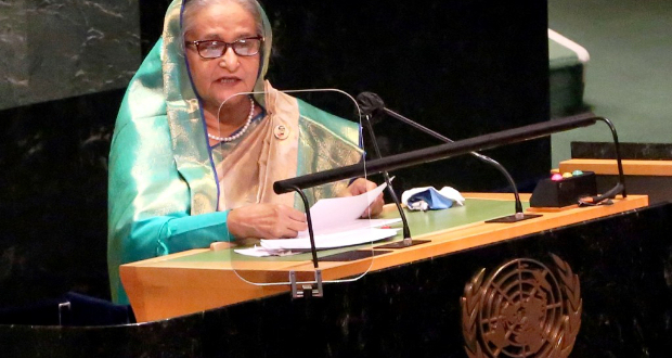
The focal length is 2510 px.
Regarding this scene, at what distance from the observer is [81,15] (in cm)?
979

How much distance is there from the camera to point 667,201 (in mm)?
7098

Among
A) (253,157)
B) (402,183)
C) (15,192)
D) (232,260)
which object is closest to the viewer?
(232,260)

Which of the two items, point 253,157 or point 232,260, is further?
point 253,157

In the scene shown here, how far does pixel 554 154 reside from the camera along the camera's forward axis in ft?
41.2

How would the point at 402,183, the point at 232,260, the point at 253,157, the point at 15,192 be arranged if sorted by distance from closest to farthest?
the point at 232,260 < the point at 253,157 < the point at 15,192 < the point at 402,183

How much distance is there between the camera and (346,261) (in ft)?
18.1

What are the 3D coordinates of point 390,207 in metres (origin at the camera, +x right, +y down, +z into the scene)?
(0.16, 0.09, 7.52)

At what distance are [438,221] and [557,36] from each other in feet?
18.8

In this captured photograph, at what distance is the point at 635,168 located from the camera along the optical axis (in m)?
8.05

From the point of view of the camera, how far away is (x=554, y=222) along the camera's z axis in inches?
254

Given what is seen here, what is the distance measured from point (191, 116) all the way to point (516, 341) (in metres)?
1.72

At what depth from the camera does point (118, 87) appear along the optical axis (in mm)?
10016

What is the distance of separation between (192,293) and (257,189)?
0.90 metres

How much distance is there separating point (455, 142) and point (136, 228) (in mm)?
1333

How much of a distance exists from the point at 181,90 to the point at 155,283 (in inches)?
66.6

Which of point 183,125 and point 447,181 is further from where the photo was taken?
point 447,181

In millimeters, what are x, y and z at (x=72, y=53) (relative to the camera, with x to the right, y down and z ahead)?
(-1027, -487, 9766)

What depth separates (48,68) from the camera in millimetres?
9695

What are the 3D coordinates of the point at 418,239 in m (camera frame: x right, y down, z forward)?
(0.20, 0.15, 6.13)

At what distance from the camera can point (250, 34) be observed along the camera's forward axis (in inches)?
291

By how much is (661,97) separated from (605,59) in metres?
0.41

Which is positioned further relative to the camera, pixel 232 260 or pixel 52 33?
pixel 52 33
